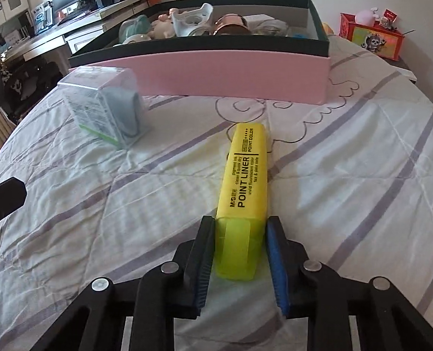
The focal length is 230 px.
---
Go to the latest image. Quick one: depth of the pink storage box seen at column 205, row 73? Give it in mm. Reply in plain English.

189 mm from the camera.

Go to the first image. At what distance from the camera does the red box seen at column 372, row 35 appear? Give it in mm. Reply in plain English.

Somewhere near 811 mm.

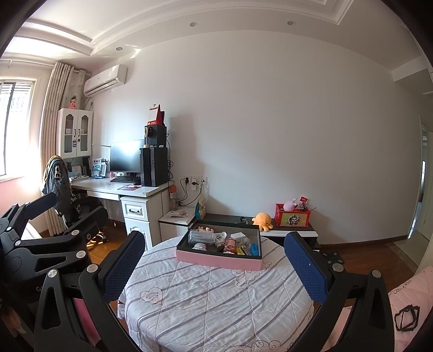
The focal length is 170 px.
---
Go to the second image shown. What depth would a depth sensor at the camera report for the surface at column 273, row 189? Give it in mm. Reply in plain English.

Close to 1633 mm.

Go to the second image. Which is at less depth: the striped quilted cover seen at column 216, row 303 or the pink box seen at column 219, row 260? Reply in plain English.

Pretty sure it's the striped quilted cover.

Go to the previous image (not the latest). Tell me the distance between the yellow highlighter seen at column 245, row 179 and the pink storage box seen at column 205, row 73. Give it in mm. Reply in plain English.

roughly 114 mm

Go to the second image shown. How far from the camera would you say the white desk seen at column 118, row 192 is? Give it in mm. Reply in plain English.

The white desk seen at column 118, row 192 sits about 1359 mm away.

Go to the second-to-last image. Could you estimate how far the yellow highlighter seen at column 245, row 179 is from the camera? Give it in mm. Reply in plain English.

Roughly 126 mm from the viewpoint.

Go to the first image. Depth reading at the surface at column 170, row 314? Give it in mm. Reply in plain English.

It's 64 mm away.

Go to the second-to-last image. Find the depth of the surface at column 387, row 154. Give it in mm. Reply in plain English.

The depth is 137 mm.

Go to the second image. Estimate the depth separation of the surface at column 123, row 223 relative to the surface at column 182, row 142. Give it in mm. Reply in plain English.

Just about 420 mm.

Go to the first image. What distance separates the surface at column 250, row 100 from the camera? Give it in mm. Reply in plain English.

Maybe 194 mm.

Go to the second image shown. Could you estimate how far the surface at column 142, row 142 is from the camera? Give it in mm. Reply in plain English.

It's roughly 1668 mm from the lens.

